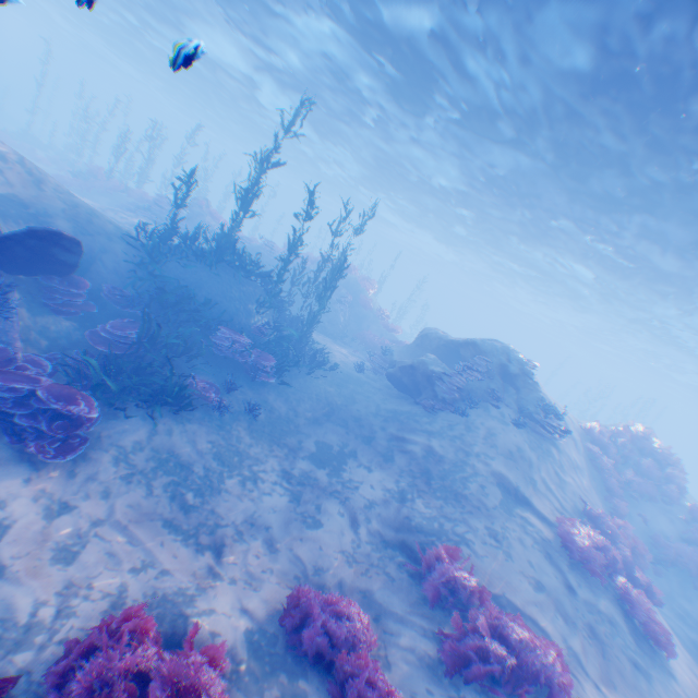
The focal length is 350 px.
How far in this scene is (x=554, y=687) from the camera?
5.73 meters

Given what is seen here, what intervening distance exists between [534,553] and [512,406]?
6.00 meters

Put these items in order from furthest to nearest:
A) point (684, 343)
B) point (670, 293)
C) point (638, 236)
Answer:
1. point (684, 343)
2. point (670, 293)
3. point (638, 236)

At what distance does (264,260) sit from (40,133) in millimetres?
43633

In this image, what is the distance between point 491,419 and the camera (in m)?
12.9

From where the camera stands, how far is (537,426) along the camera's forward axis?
43.8 ft

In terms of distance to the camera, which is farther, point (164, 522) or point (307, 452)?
point (307, 452)

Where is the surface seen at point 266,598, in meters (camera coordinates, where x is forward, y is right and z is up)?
(6.20, -1.46, -4.43)

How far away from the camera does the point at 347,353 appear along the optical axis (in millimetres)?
19797

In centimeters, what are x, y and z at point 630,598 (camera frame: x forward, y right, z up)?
(871, 704, -622)

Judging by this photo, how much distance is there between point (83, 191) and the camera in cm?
2228

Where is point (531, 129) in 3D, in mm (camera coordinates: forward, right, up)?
(14172, 7418, 8924)

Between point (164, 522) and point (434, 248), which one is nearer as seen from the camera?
point (164, 522)

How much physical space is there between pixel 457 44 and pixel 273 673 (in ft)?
56.9

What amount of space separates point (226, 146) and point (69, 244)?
2726 inches

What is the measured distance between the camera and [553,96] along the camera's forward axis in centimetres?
1195

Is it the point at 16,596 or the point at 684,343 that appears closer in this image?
the point at 16,596

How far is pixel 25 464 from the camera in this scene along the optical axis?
6.29m

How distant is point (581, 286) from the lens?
100 ft

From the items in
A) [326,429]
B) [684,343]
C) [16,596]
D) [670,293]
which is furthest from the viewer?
[684,343]

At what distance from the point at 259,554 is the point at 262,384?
5606 millimetres

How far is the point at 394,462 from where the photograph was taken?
1059cm

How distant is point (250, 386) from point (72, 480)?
5.29 metres
